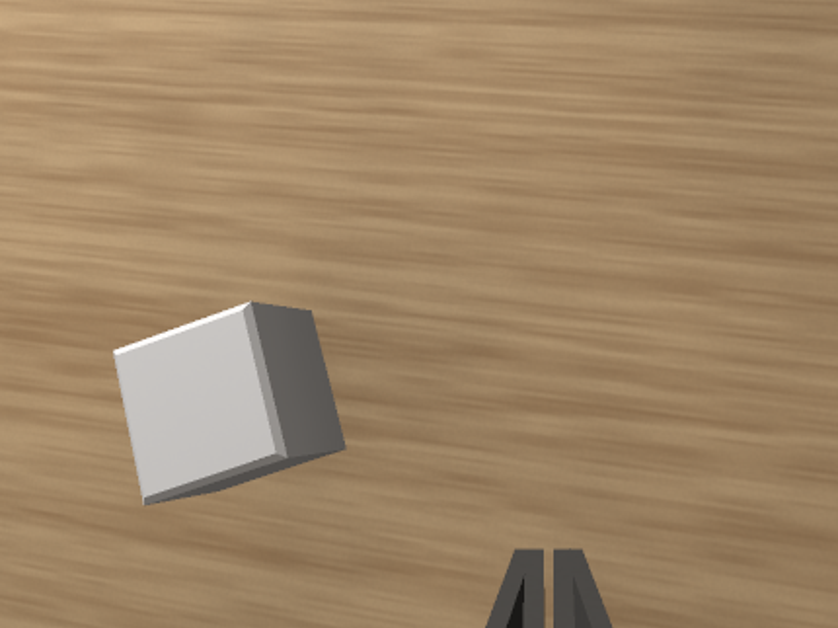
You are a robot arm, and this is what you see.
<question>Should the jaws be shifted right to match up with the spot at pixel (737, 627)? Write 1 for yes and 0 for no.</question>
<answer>1</answer>
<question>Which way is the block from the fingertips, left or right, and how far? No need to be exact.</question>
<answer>Left: 2 inches.</answer>
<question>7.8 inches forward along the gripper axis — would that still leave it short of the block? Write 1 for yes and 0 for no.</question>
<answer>0</answer>
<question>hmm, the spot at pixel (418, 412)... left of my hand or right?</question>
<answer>Left.</answer>
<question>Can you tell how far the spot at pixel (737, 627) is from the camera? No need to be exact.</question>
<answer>8 inches.</answer>
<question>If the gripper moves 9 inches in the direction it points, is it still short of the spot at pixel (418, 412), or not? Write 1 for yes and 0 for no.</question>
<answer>0</answer>
